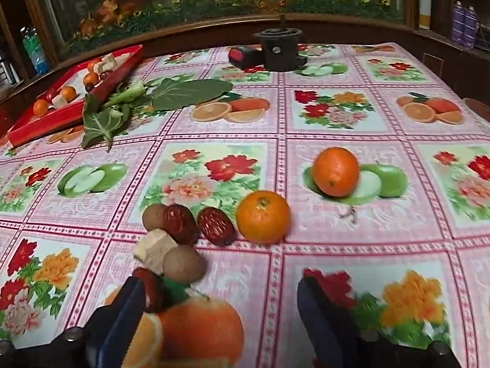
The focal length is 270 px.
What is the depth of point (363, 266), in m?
0.14
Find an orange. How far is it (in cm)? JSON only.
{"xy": [263, 215], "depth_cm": 15.0}
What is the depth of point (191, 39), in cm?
97.0
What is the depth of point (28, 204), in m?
0.24
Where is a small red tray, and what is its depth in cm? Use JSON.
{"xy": [28, 128], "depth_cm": 34.4}
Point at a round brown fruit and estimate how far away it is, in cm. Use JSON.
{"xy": [183, 264], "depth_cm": 14.3}
